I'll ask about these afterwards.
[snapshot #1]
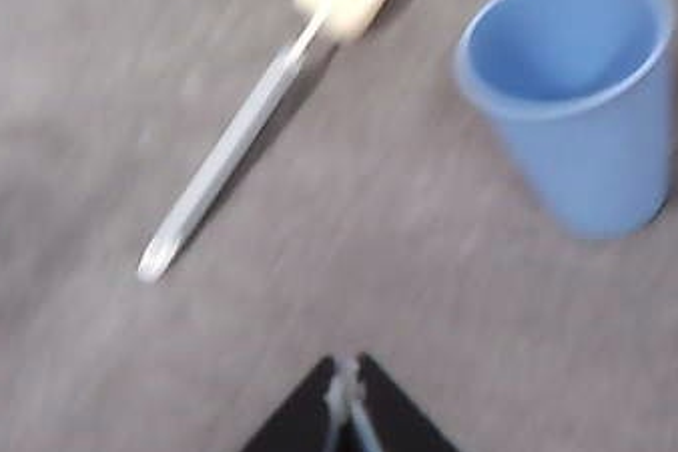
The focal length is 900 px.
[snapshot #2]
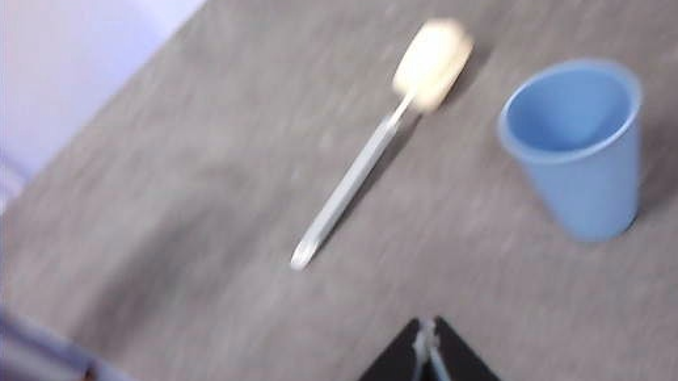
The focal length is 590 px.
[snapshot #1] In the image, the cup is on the right.
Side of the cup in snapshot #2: right.
